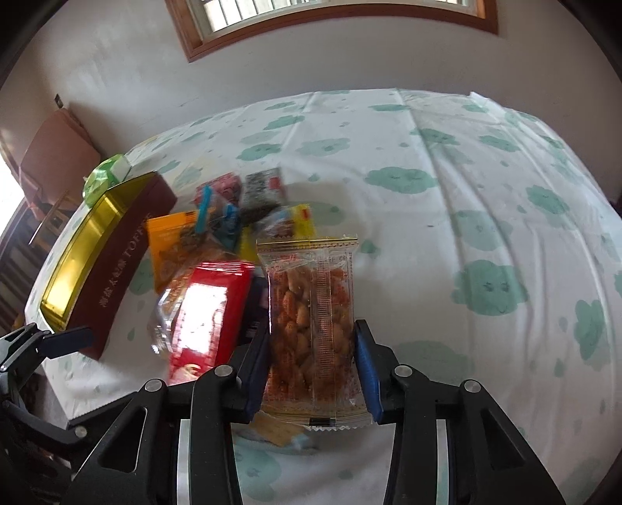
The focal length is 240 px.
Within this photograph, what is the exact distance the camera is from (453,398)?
0.206ft

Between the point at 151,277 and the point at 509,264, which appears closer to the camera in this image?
the point at 509,264

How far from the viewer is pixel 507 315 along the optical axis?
0.388ft

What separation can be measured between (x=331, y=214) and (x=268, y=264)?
0.097m

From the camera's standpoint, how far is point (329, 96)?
0.400 meters

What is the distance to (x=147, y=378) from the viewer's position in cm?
14.2

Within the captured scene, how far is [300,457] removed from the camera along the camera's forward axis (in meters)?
0.101

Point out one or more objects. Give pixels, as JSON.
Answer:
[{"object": "clear peanut packet", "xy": [311, 311]}]

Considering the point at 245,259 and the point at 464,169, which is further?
the point at 464,169

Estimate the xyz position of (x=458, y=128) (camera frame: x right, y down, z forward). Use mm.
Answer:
(213, -196, 259)

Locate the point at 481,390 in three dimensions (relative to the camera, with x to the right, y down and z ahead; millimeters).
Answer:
(59, 44, 59)

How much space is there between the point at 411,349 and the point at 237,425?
107 millimetres

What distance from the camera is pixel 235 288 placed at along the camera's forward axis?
0.121 meters

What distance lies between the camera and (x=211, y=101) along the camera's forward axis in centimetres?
104.6

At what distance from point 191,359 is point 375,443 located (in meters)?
0.113

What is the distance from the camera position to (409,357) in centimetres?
12.3

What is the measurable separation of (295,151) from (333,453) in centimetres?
30.2

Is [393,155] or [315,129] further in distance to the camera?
[315,129]
